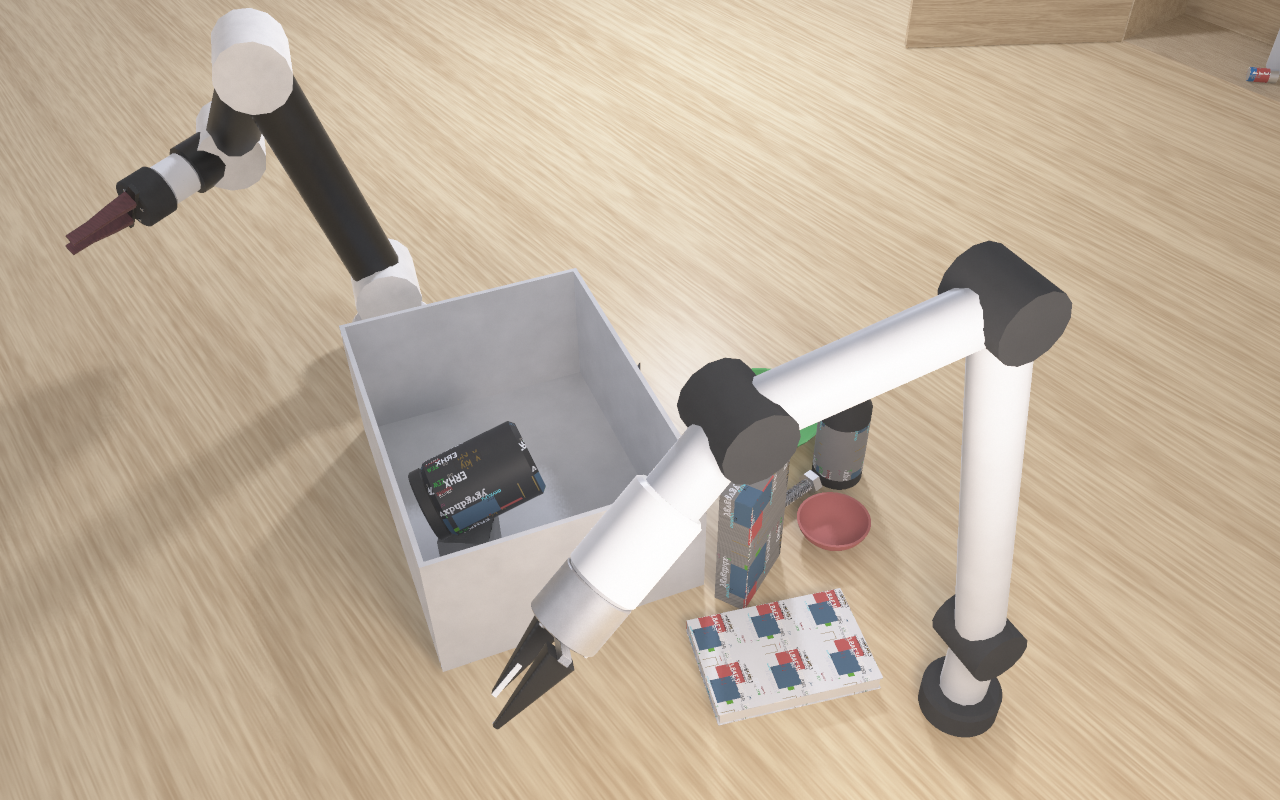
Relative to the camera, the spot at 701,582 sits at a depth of 4.1 feet.
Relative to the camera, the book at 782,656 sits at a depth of 3.8 feet.
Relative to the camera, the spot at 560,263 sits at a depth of 5.7 feet.
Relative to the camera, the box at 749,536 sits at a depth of 3.8 feet.
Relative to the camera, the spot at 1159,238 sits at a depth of 5.7 feet.
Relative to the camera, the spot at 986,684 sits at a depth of 3.6 feet.
